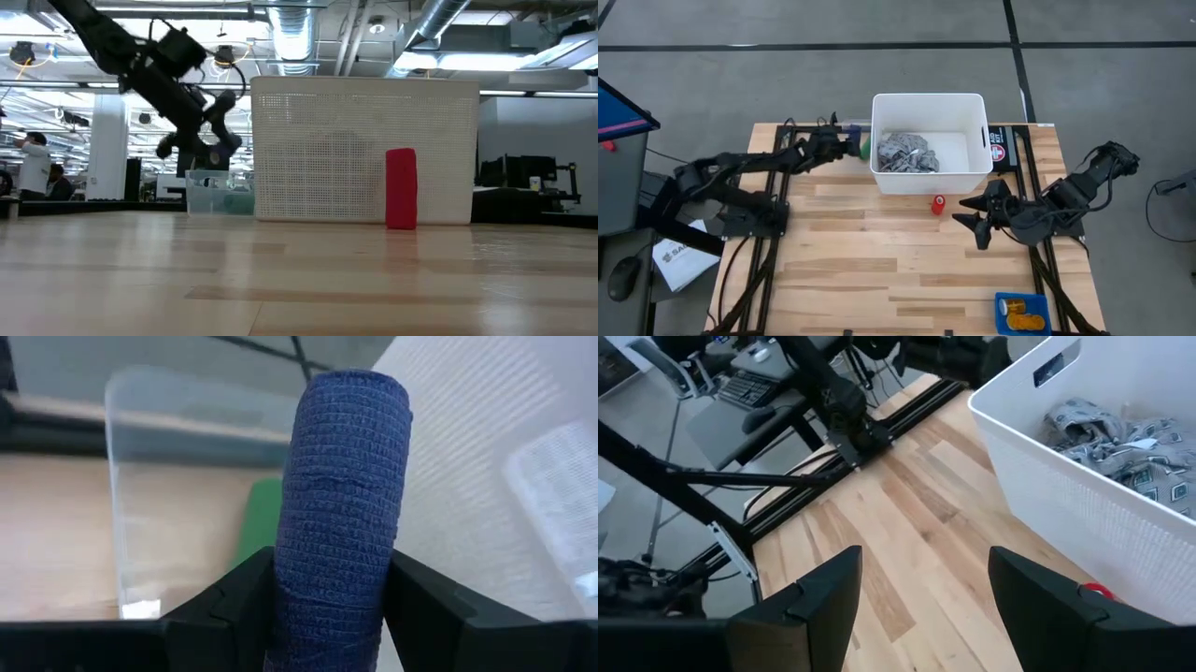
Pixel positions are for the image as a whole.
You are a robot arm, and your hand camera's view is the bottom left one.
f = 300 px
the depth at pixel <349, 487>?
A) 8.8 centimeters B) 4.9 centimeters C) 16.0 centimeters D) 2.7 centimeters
A) 8.8 centimeters
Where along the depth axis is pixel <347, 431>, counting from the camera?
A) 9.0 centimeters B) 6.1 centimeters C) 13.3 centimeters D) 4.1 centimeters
A) 9.0 centimeters
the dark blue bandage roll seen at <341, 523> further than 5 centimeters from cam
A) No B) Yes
B) Yes
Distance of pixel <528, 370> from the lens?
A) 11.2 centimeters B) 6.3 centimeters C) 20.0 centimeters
A) 11.2 centimeters
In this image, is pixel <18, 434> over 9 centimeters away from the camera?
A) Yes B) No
A) Yes
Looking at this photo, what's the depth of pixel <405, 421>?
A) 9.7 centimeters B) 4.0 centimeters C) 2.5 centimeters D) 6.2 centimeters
A) 9.7 centimeters
